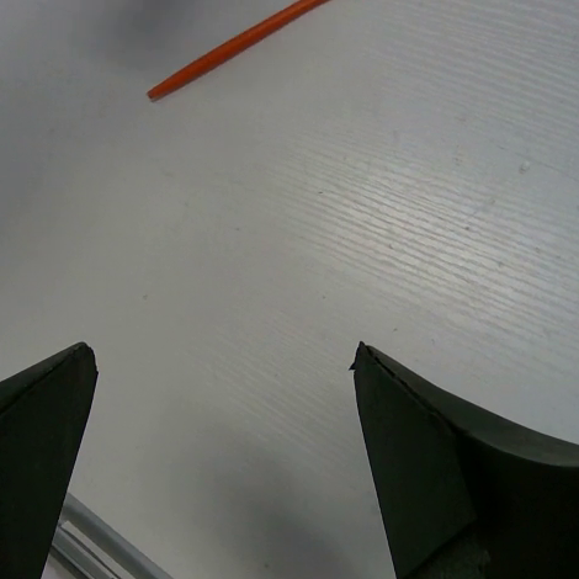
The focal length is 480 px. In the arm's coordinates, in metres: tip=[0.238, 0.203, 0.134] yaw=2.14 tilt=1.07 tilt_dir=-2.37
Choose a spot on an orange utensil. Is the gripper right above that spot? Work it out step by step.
Orange utensil: pixel (232, 49)
Spot straight below the gripper: (309, 365)
Offset right in the image ~ -0.043 m
Offset up in the image ~ 0.191 m
Image right, in the arm's axes = (cos(yaw), sin(yaw)) = (cos(2.14), sin(2.14)) = (-0.539, 0.842)
Image up, in the arm's axes = (-sin(yaw), cos(yaw)) = (-0.842, -0.539)
Move = offset right * image right + offset up * image up = -0.043 * (-0.539, 0.842) + 0.191 * (-0.842, -0.539) = (-0.138, -0.139) m
Target = tip + move = (0.238, 0.203) + (-0.138, -0.139) = (0.100, 0.064) m
Distance to move = sqrt((-0.138)**2 + (-0.139)**2) = 0.196 m
Lined up (within 0.02 m)? 0.196 >= 0.02, so no
